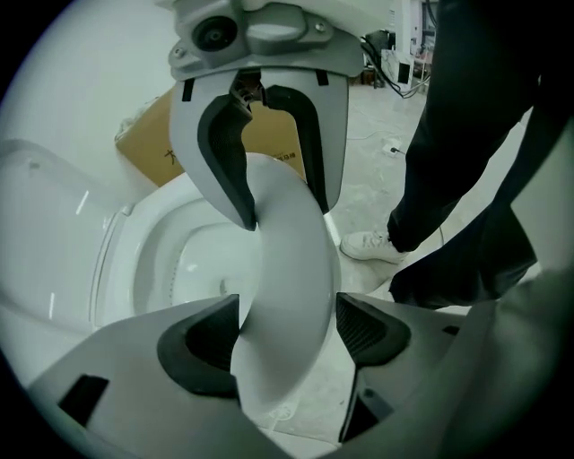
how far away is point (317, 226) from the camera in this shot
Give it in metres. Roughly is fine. 0.10 m.
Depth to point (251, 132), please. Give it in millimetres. 457 mm.
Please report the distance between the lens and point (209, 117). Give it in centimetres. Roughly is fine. 6 cm.
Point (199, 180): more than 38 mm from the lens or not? Yes.
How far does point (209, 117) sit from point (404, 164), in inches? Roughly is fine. 42 in.
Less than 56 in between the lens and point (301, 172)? Yes.
